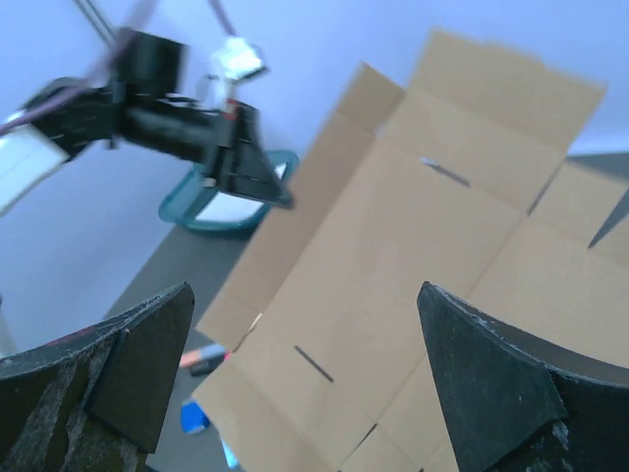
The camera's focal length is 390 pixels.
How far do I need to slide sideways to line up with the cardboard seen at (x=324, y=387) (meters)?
Roughly 0.015 m to the right for the cardboard seen at (x=324, y=387).
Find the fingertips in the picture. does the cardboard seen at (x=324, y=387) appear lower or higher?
The cardboard seen at (x=324, y=387) is lower in the picture.
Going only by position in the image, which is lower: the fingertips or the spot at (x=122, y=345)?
The spot at (x=122, y=345) is lower in the image.
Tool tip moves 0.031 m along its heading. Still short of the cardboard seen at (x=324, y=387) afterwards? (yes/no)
Yes
